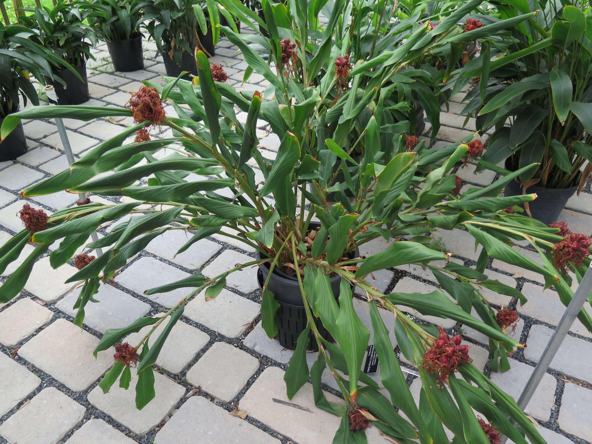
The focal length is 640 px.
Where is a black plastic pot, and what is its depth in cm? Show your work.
Pixel: (293, 304)
Edge pixels: (308, 350), (309, 223)
Size in pixels = sqrt((309 - 308)^2 + (350 - 223)^2) = 127 px
True size: about 32.0 cm
Depth = focal length * true size / size in pixels = 640 * 32.0 / 127 = 161.3 cm
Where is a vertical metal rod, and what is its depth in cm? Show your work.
Pixel: (67, 150)
Edge pixels: (48, 85), (99, 255)
Size in pixels = sqrt((99 - 48)^2 + (255 - 85)^2) = 177 px
True size: about 48.5 cm
Depth = focal length * true size / size in pixels = 640 * 48.5 / 177 = 175.4 cm
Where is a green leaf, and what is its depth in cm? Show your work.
Pixel: (351, 335)
Edge pixels: (344, 279), (354, 392)
Size in pixels = sqrt((354 - 344)^2 + (392 - 279)^2) = 113 px
True size: about 22.1 cm
Depth = focal length * true size / size in pixels = 640 * 22.1 / 113 = 125.2 cm
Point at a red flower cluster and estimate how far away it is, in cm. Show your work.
Pixel: (445, 356)
Edge pixels: (434, 371), (460, 335)
Size in pixels = sqrt((460 - 434)^2 + (371 - 335)^2) = 44 px
True size: about 8.0 cm
Depth = focal length * true size / size in pixels = 640 * 8.0 / 44 = 116.4 cm
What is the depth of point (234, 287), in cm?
191.5
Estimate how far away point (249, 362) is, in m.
1.679
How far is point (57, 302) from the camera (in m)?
1.872
